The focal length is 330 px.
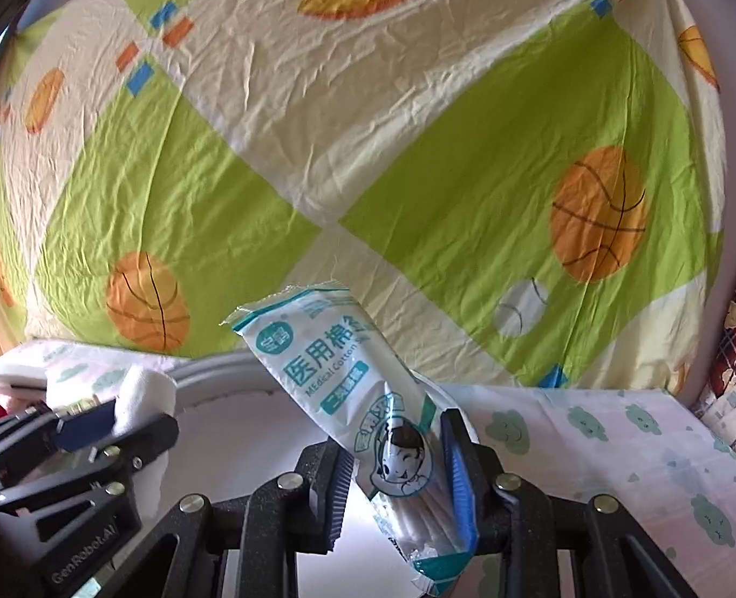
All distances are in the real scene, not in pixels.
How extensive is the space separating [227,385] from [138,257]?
204 mm

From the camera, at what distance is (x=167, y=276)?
343mm

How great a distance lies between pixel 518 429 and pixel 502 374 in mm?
91

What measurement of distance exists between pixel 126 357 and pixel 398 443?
1.578ft

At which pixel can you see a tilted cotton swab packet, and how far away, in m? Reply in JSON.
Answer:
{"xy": [360, 404], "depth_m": 0.101}

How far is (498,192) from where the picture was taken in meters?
0.31

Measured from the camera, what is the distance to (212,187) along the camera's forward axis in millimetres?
306

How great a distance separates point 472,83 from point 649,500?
416 mm

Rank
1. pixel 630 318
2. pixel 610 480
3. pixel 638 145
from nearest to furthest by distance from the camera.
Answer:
pixel 610 480
pixel 638 145
pixel 630 318

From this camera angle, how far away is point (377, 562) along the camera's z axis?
14.9cm

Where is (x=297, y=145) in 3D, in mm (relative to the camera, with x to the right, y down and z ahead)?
(-71, -151, 296)

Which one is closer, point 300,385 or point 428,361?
point 300,385

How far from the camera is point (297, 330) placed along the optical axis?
10.9 cm

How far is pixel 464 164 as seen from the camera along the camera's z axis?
0.30 metres

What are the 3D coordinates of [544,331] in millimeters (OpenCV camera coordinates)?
(204, 35, 343)

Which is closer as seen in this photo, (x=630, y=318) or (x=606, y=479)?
(x=606, y=479)

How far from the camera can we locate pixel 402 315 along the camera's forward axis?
0.36 metres

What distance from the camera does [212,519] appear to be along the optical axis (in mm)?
64
